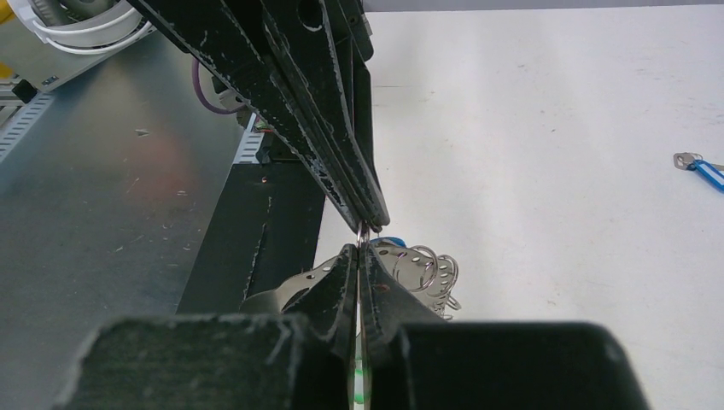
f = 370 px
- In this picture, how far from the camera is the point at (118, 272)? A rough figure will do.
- 0.39m
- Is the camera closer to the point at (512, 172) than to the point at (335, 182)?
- no
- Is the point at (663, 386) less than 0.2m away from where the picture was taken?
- no
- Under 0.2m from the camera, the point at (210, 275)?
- no
